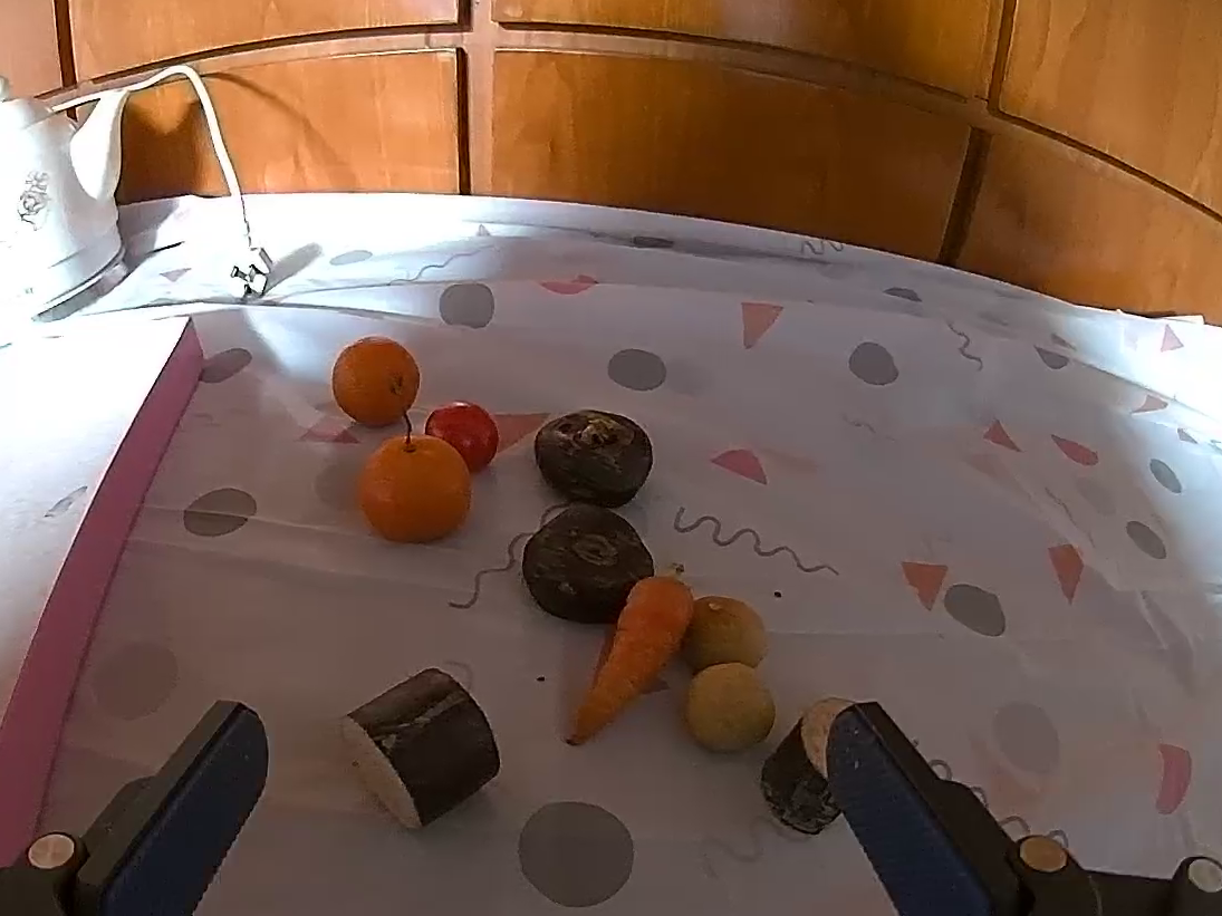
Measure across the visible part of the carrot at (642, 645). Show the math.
True span ≈ 4.8 cm
Opposite edges: (607, 723), (673, 578)
Apparent span = √((673 - 607)² + (723 - 578)²) = 159 px
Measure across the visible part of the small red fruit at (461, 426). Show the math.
True span ≈ 3.0 cm
Opposite edges: (439, 408), (495, 454)
Apparent span = √((495 - 439)² + (454 - 408)²) = 72 px
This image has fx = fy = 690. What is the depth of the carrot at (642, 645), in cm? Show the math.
Distance from the camera = focal length × true span / apparent span = 690 × 4.8 / 159 = 20.8 cm
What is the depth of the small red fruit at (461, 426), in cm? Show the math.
Distance from the camera = focal length × true span / apparent span = 690 × 3.0 / 72 = 28.8 cm
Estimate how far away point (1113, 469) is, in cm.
31.8
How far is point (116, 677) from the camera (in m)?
0.191
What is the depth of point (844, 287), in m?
0.442
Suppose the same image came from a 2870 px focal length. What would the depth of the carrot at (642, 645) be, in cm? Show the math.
Distance from the camera = focal length × true span / apparent span = 2870 × 4.8 / 159 = 86.6 cm
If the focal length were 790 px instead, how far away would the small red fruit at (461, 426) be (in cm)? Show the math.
Distance from the camera = focal length × true span / apparent span = 790 × 3.0 / 72 = 32.9 cm
